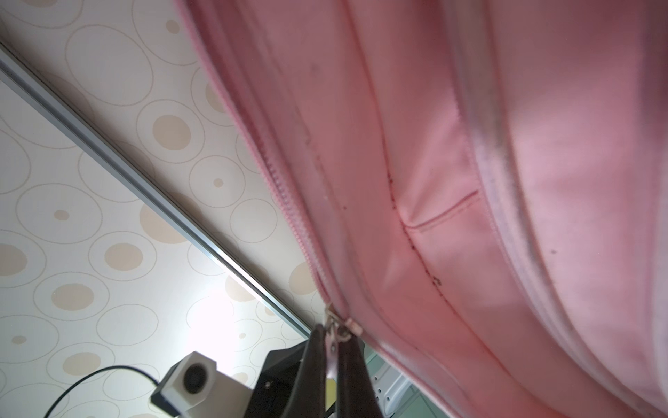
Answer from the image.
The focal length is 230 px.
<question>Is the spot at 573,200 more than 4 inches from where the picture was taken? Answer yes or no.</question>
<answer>no</answer>
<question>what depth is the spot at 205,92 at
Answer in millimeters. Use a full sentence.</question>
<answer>From where the picture was taken, the spot at 205,92 is about 412 millimeters away.</answer>
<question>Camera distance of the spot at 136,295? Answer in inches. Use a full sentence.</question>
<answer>Along the camera's viewing axis, the spot at 136,295 is 18.3 inches out.</answer>
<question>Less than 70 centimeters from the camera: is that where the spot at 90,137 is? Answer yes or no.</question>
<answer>yes</answer>
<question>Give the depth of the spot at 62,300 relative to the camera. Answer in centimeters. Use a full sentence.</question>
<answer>Measured from the camera, the spot at 62,300 is 41.8 centimeters away.</answer>
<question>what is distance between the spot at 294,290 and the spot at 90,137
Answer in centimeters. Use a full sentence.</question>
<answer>The direct distance between the spot at 294,290 and the spot at 90,137 works out to 48.8 centimeters.</answer>
